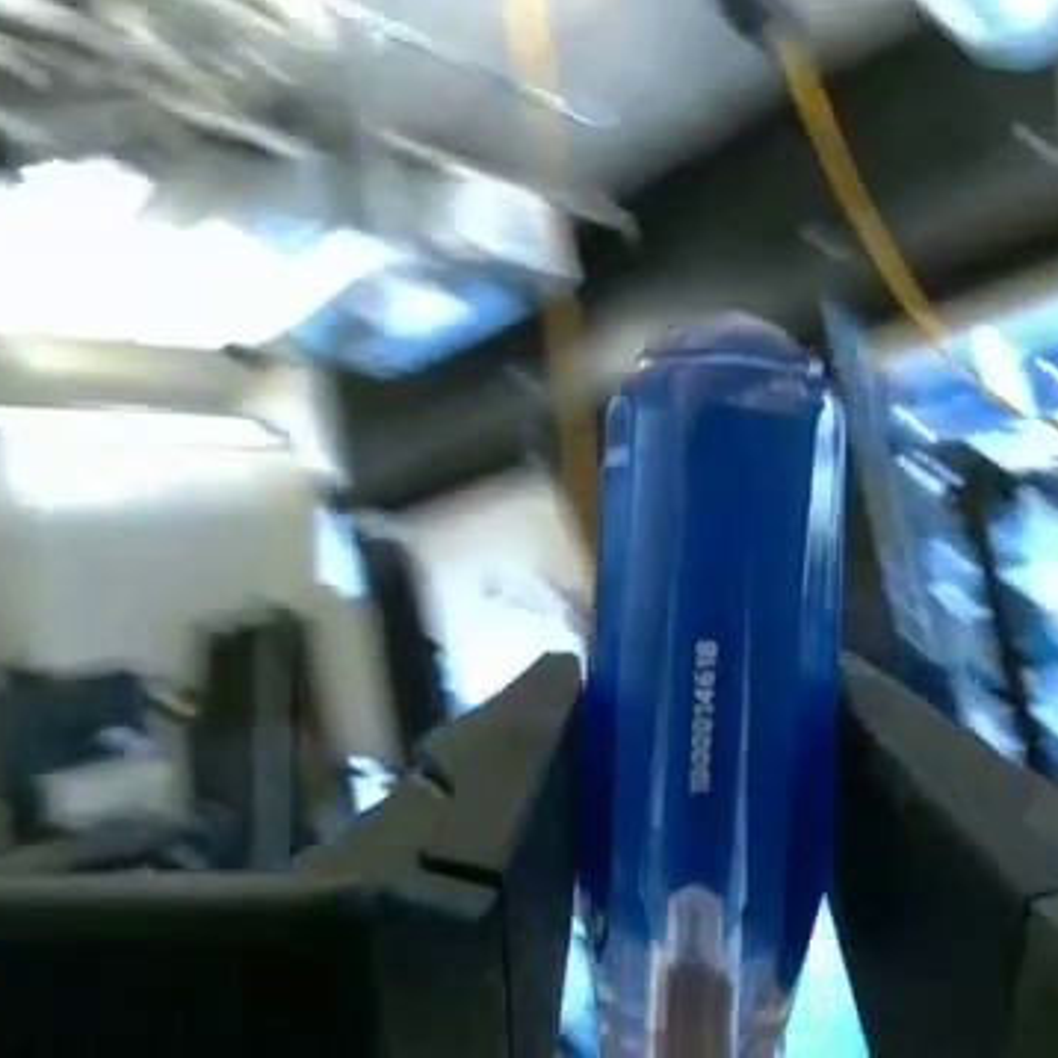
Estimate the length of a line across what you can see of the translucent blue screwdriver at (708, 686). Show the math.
Real size ~ 2.3 cm
Edges: (585, 681), (836, 693)
Size in pixels = sqrt((836 - 585)**2 + (693 - 681)**2) = 251 px
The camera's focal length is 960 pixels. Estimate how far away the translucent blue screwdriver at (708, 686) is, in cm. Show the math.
Distance from the camera = focal length * real size / size in pixels = 960 * 2.3 / 251 = 8.8 cm
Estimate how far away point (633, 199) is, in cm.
394.2
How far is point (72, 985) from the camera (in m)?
0.035
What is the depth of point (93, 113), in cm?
287.5
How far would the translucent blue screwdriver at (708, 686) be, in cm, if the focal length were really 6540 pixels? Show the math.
Distance from the camera = focal length * real size / size in pixels = 6540 * 2.3 / 251 = 59.9 cm
